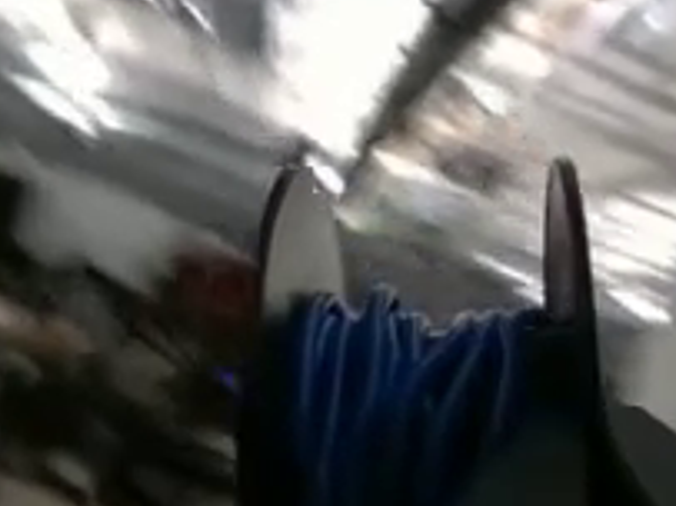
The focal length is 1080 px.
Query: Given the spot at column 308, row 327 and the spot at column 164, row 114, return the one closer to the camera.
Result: spot at column 308, row 327
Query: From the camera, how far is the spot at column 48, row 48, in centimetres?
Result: 529
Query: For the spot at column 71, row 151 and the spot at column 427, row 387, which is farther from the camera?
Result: spot at column 71, row 151
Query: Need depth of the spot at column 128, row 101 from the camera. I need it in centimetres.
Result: 535
